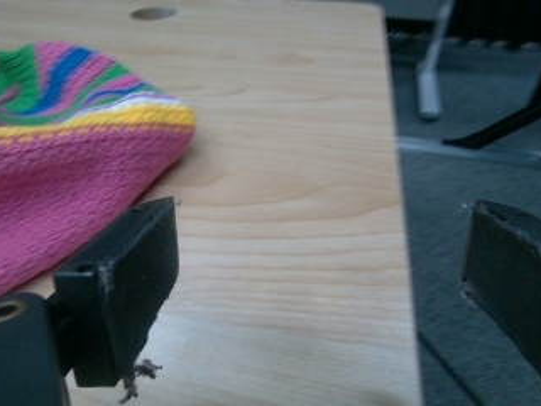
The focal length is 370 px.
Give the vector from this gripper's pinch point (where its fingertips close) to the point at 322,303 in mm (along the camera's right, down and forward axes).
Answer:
(8, 33, 32)

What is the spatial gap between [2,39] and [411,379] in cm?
43.8

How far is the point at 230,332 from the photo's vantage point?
0.449 feet

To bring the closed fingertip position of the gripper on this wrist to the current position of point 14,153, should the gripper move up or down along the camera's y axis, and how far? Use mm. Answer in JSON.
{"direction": "up", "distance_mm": 25}

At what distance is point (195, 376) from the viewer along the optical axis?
0.126 meters

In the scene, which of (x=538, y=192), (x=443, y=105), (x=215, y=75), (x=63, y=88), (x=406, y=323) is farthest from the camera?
(x=443, y=105)

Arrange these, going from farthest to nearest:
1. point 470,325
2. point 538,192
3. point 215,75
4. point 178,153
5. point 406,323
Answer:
point 538,192 → point 470,325 → point 215,75 → point 178,153 → point 406,323

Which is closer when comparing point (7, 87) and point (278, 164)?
point (278, 164)

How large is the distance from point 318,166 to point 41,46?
0.196 metres

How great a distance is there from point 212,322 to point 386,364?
0.213 ft

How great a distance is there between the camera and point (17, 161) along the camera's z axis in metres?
0.143

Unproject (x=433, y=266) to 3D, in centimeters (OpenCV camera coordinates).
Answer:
(37.6, 14.6, 83.2)

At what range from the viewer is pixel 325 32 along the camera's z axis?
0.360 metres

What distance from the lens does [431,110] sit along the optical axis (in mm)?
1267

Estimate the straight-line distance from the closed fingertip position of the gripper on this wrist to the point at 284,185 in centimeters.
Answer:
8.5

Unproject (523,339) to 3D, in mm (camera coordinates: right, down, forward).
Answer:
(51, 27, 71)

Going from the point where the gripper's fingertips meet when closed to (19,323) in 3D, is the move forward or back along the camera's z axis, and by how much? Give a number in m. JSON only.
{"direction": "back", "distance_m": 0.055}

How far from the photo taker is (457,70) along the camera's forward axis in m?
1.602

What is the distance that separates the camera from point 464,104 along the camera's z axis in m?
1.373

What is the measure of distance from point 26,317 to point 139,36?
357mm

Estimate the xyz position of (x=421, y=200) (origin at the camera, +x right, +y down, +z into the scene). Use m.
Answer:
(0.415, -0.007, 0.992)

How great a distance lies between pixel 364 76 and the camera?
0.287 meters

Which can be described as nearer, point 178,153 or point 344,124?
point 178,153

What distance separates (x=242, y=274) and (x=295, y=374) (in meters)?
0.046

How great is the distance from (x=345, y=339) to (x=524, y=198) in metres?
1.087

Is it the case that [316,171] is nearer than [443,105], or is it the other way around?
[316,171]

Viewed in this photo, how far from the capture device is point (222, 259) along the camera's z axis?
0.161m
